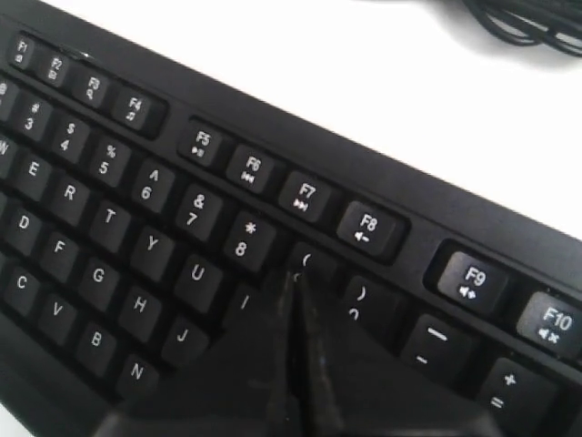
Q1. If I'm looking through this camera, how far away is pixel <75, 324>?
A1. ~154mm.

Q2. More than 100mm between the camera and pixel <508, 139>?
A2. Yes.

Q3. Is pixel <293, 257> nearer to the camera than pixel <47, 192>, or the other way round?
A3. Pixel <293, 257>.

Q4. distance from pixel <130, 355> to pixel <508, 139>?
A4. ~133mm.

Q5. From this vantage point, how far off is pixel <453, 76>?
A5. ~136mm.

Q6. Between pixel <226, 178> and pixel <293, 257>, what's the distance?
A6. ~32mm.

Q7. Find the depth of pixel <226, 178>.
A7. ~138mm.

